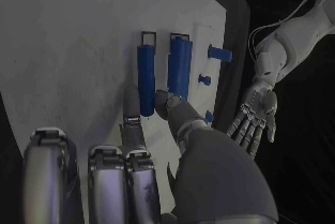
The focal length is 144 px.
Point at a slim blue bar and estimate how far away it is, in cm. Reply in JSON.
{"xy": [146, 79], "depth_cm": 13.0}
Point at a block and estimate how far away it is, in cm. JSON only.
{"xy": [181, 66], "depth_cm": 15.7}
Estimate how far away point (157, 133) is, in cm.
20.2
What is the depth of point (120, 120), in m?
0.149
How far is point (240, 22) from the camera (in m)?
0.402
